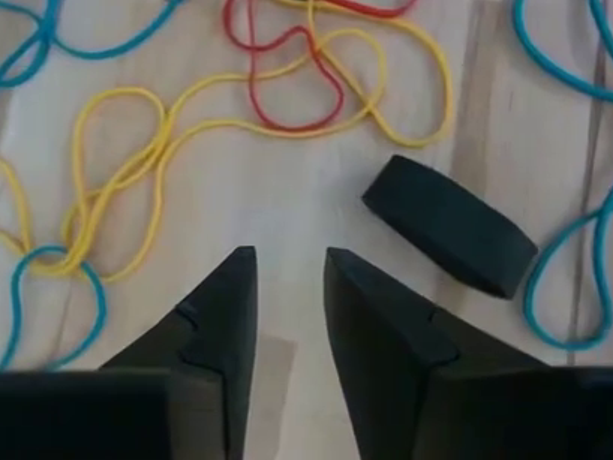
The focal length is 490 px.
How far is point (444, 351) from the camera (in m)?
0.064
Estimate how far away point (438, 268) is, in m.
0.168
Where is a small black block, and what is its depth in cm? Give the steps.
Position in the image: (472, 241)
Endpoints: (378, 176), (522, 276)
Apparent size = √((522 - 378)² + (276 - 176)²) = 175 px
True size ≈ 5.4 cm
Depth = focal length · true size / apparent size = 490 · 5.4 / 175 = 15.1 cm
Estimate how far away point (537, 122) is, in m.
0.170
